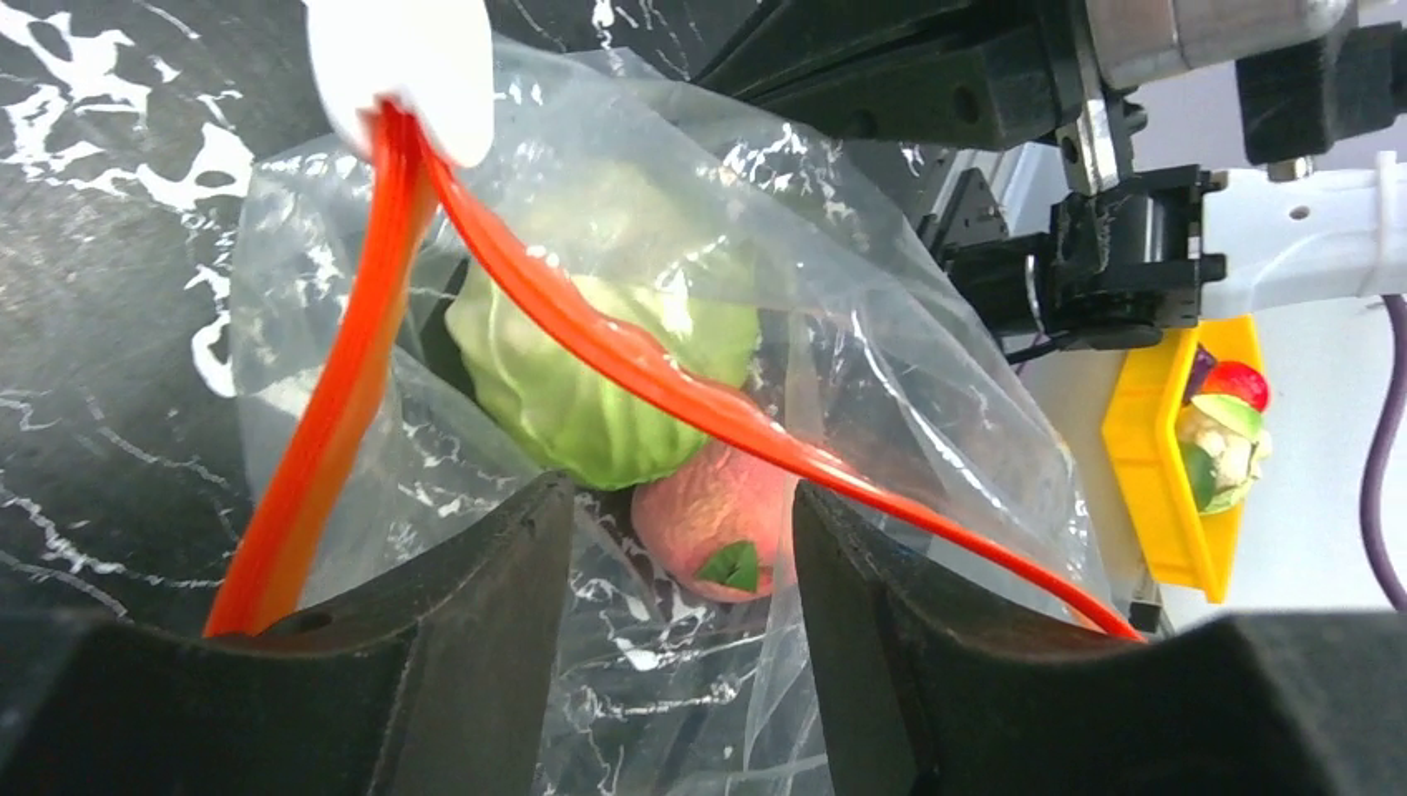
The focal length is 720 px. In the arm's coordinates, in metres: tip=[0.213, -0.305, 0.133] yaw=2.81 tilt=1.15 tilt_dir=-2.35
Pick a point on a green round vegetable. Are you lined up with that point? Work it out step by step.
Green round vegetable: at (583, 427)
Where the gripper would land if it went straight down: (430, 480)
Error right in the image ≈ 0.020 m
Error up in the image ≈ 0.016 m
Image right, in the arm's axes = (cos(yaw), sin(yaw)) = (cos(2.81), sin(2.81)) = (-0.946, 0.326)
Image up, in the arm's axes = (-sin(yaw), cos(yaw)) = (-0.326, -0.946)
Move = error right * image right + error up * image up = 0.020 * (-0.946, 0.326) + 0.016 * (-0.326, -0.946) = (-0.024, -0.009) m
Goal = tip + move = (0.213, -0.305) + (-0.024, -0.009) = (0.189, -0.314) m
Length of the move = sqrt((-0.024)^2 + (-0.009)^2) = 0.026 m
Lined up (within 0.02 m)? 0.026 >= 0.02, so no
